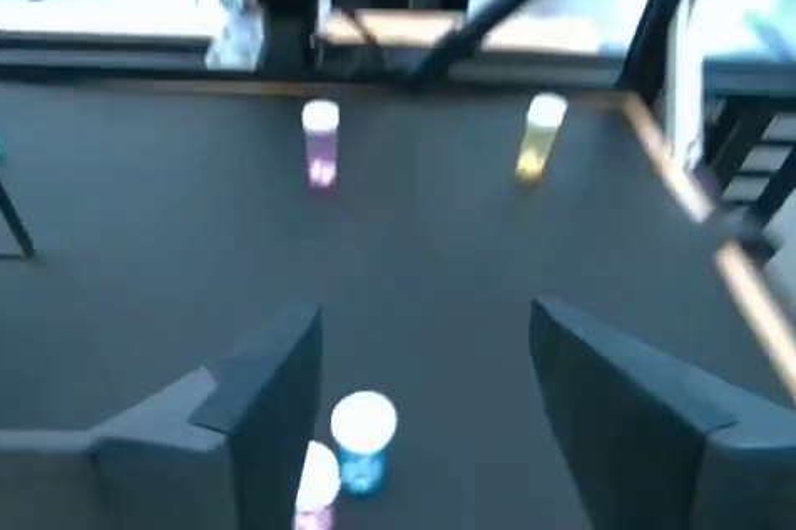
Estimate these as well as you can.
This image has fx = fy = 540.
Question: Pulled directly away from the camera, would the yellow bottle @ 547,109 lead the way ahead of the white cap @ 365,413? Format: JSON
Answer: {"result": "yes"}

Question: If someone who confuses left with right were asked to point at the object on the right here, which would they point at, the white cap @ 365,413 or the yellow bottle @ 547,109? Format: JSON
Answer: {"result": "the white cap"}

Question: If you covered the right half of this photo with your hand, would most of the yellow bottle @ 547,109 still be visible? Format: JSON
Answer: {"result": "no"}

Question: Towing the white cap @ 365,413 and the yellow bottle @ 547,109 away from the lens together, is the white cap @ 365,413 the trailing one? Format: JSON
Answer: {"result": "yes"}

